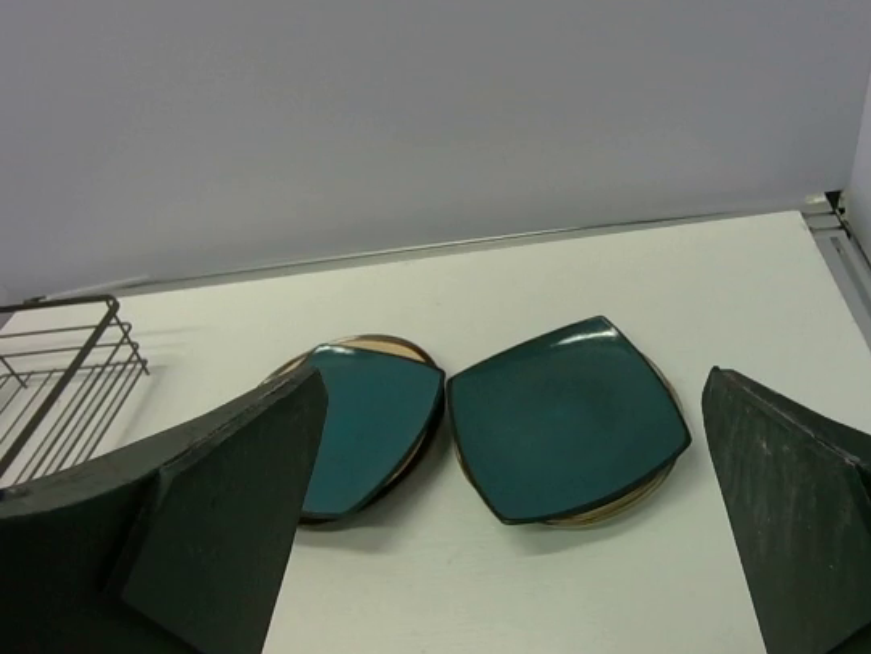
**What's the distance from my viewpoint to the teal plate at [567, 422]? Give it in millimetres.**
It's 558 mm away.

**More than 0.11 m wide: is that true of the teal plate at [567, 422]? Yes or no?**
yes

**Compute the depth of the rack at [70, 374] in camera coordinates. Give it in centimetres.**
Approximately 75.3 cm.

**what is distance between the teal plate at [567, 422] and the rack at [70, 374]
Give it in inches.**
I'd say 24.0 in.

